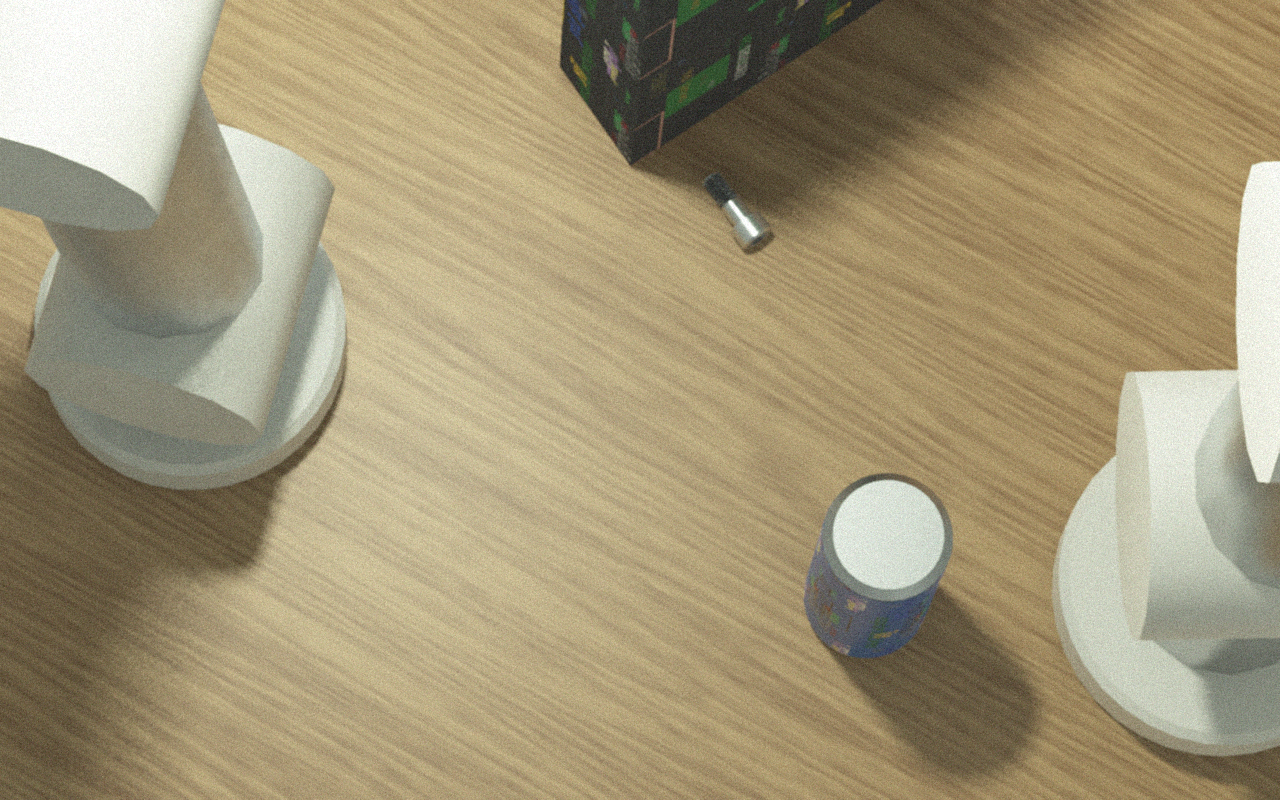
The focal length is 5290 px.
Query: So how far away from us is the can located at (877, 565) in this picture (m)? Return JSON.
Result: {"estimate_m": 2.13}
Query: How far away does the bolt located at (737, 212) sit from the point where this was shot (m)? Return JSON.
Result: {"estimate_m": 2.29}
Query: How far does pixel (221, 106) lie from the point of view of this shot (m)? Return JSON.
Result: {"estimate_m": 2.31}
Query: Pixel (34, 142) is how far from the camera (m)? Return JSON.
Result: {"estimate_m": 1.82}
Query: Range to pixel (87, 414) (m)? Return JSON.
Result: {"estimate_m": 2.24}
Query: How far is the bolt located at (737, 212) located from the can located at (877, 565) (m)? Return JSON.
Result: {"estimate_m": 0.22}
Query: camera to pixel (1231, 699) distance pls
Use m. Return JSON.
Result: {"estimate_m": 2.23}
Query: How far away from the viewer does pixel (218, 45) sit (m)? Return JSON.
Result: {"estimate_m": 2.32}
